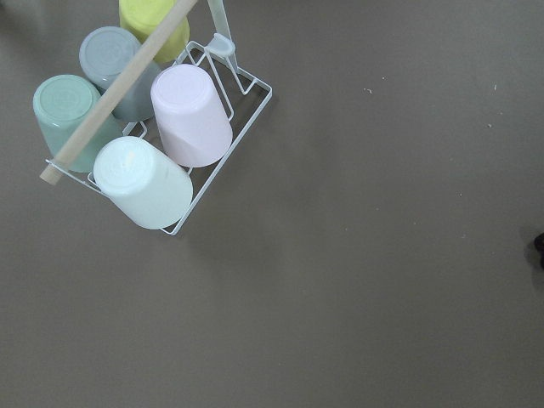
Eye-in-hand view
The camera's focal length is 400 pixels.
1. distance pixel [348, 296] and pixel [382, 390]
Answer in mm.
110
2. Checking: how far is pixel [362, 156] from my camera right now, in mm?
502
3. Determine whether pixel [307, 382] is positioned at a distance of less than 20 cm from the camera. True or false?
false
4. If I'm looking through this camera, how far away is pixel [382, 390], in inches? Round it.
18
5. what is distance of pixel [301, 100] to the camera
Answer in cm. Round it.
52
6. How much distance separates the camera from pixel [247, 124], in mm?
511
